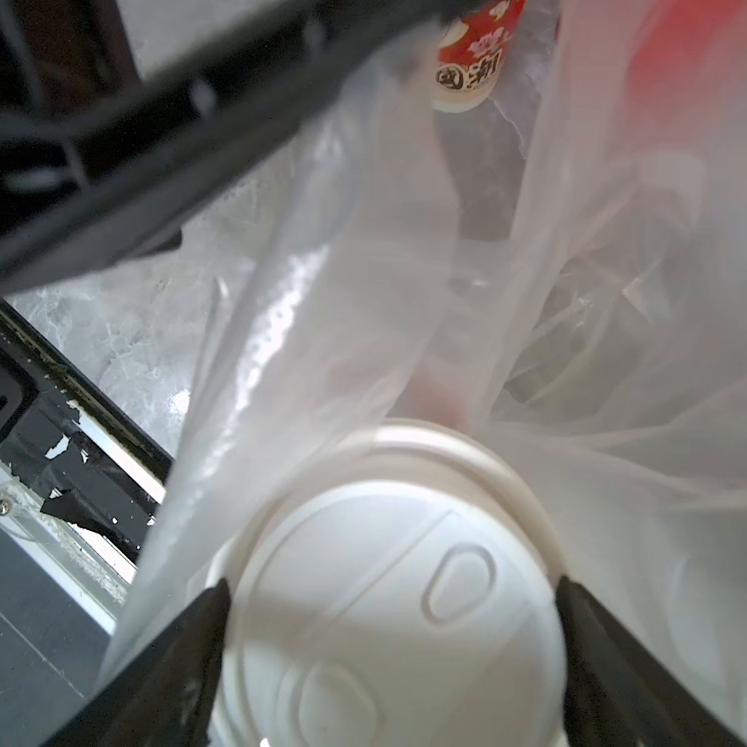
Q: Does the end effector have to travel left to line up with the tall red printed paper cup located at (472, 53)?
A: no
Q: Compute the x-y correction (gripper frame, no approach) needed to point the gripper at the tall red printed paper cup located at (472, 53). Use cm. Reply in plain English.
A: The sideways and vertical offset from the gripper's axis to the tall red printed paper cup located at (472, 53) is 4.3 centimetres right and 13.1 centimetres up.
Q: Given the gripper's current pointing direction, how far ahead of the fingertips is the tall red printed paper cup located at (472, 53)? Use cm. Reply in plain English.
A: Depth-wise, along the approach, the tall red printed paper cup located at (472, 53) lies in front of the fingers by 21.4 centimetres.
